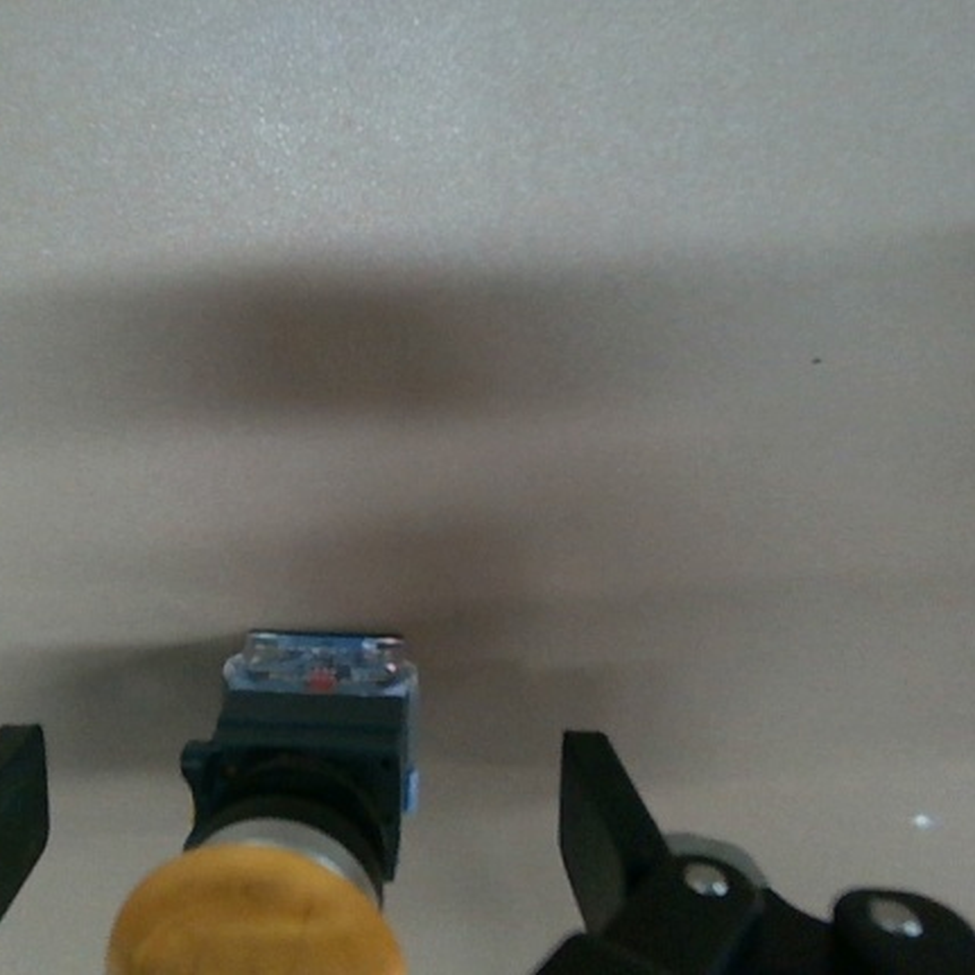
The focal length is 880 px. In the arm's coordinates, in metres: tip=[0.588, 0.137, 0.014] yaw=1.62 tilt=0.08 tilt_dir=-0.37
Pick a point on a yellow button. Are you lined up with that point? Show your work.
Yellow button: at (252, 919)
Spot straight below the gripper: (321, 696)
Gap right in the picture: about -0.002 m
Gap up in the picture: about 0.011 m (measured in the arm's xy plane; from this camera angle, the point appears below the landing spot)
Picture right, in the arm's axes = (cos(yaw), sin(yaw)) = (cos(1.62), sin(1.62)) = (-0.049, 0.999)
Picture up, in the arm's axes = (-sin(yaw), cos(yaw)) = (-0.999, -0.049)
Move = gap right * picture right + gap up * picture up = -0.002 * (-0.049, 0.999) + 0.011 * (-0.999, -0.049) = (-0.011, -0.003) m
New position = tip + move = (0.588, 0.137) + (-0.011, -0.003) = (0.577, 0.134) m
Distance to move = sqrt((-0.011)^2 + (-0.003)^2) = 0.011 m
Lined up (within 0.02 m)? 0.011 < 0.02, so yes
